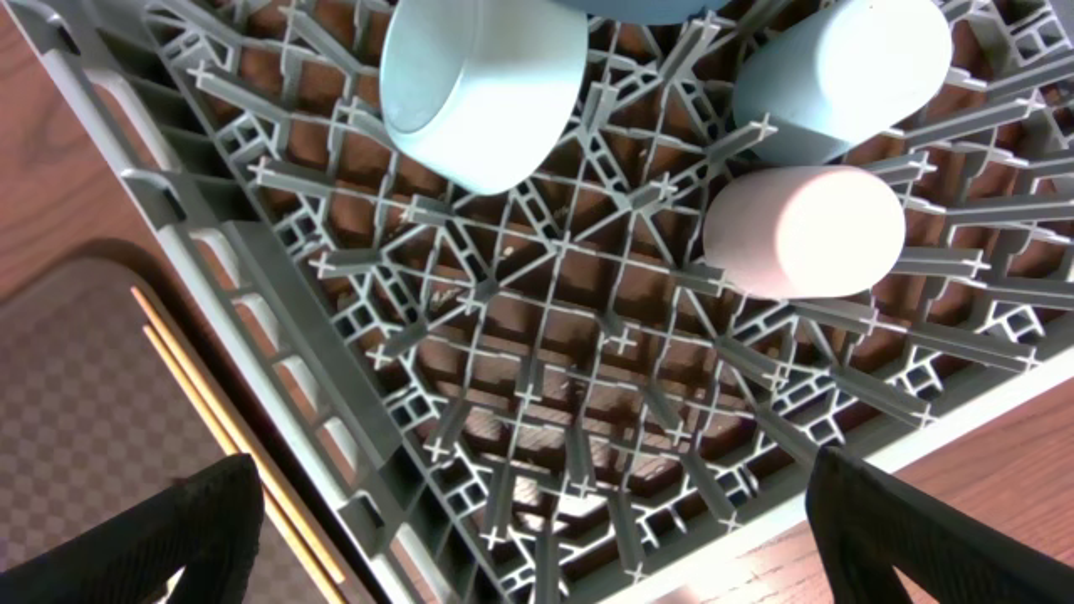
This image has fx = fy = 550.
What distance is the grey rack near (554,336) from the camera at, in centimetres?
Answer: 35.0 centimetres
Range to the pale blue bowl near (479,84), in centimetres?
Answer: 22.8 centimetres
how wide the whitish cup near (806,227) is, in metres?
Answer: 0.060 metres
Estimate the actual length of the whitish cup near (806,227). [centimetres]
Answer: 10.0 centimetres
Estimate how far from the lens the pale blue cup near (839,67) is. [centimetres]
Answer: 23.4 centimetres
